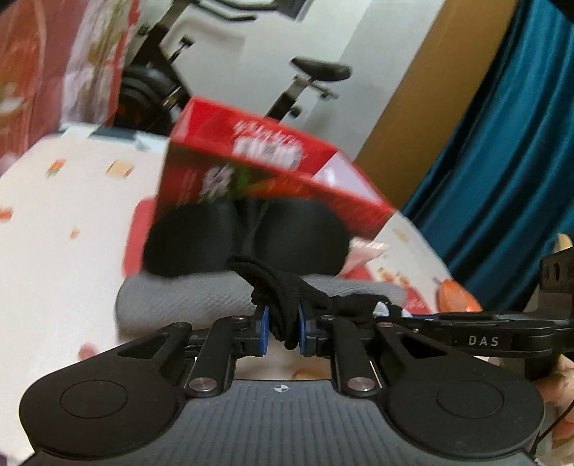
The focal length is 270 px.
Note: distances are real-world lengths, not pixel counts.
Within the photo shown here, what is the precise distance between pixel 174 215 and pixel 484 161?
1.055m

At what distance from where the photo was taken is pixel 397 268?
0.517 meters

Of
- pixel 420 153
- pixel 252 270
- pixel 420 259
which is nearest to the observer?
pixel 252 270

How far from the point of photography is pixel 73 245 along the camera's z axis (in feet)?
0.757

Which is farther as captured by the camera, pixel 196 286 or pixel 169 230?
pixel 169 230

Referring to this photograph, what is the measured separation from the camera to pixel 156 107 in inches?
32.35

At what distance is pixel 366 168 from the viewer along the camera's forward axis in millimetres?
911

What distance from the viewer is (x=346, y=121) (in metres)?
1.032

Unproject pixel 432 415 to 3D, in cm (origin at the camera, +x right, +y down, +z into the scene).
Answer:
(3.3, 3.8, 4.4)

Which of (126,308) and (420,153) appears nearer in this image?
(126,308)

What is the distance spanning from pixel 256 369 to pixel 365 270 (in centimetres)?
28.9

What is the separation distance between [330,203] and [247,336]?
0.837ft

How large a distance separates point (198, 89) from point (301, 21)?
60.2 cm

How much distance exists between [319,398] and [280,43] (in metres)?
1.381

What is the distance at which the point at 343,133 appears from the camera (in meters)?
1.042

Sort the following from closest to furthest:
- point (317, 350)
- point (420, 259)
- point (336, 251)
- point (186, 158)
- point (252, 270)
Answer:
point (317, 350) < point (252, 270) < point (186, 158) < point (336, 251) < point (420, 259)

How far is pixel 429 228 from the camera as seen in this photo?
996 mm

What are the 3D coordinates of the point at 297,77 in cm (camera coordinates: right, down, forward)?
(5.5, -66.7, 92.5)

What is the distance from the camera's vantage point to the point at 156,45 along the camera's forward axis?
2.225 ft

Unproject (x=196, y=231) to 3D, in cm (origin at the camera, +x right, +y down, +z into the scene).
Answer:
(-8.6, -1.4, 25.8)

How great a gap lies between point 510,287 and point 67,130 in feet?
4.444

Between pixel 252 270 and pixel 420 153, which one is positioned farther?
pixel 420 153

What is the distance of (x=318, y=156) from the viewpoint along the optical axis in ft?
1.711
